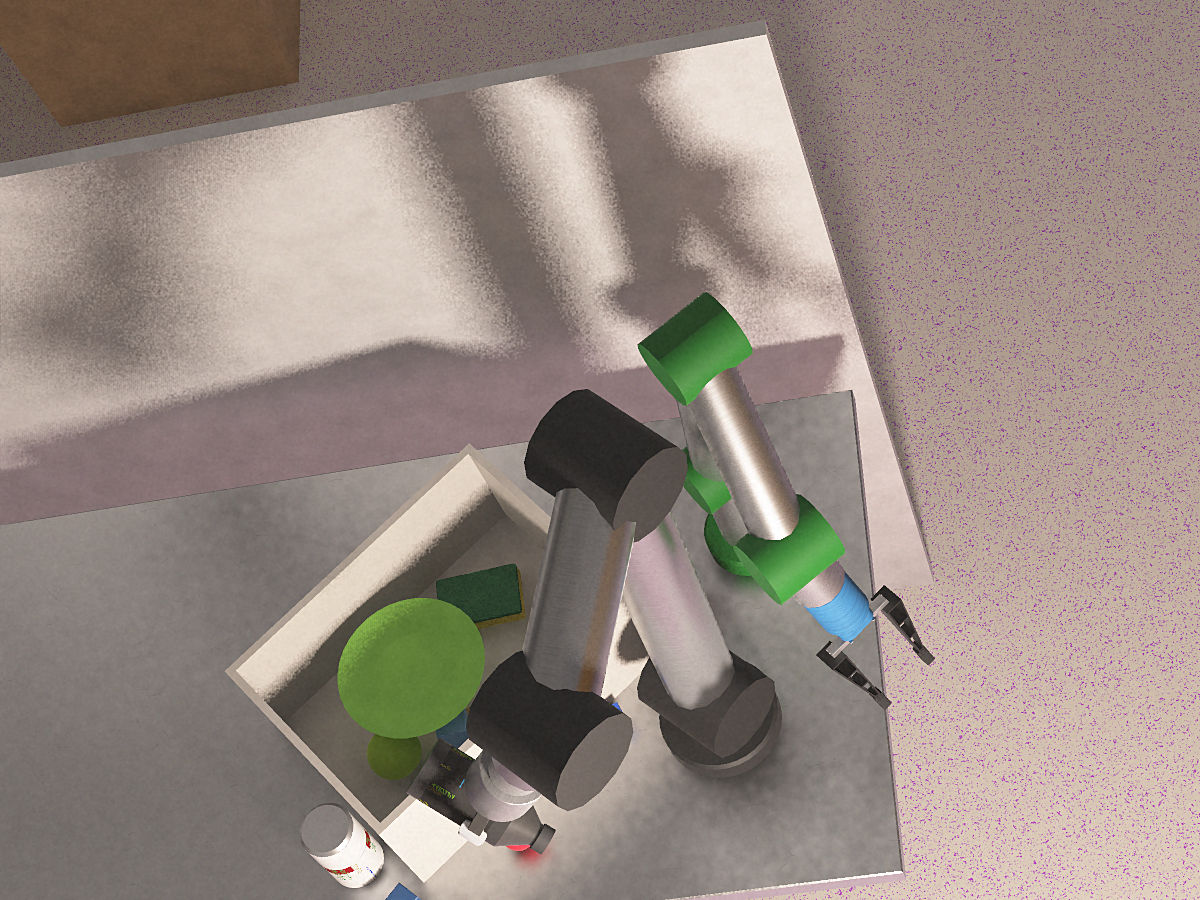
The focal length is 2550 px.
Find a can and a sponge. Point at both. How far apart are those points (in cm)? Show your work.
Can: at (341, 845), depth ≈ 293.5 cm
Sponge: at (486, 595), depth ≈ 314.9 cm
Difference across the image ≈ 31.8 cm
Depth difference = 314.9 - 293.5 = 21.4 cm
Distance = √(difference across the image² + depth difference²) = √(31.8² + 21.4²) = 38.3 cm
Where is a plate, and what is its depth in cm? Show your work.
Location: (411, 668)
Edges: (338, 668), (483, 668)
Size in pixels = 483 - 338 = 145 px
Real size ≈ 18.2 cm
Depth = focal length × real size / size in pixels = 2550 × 18.2 / 145 = 320.1 cm
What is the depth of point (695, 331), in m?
2.558
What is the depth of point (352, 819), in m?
2.951
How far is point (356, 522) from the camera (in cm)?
327.6
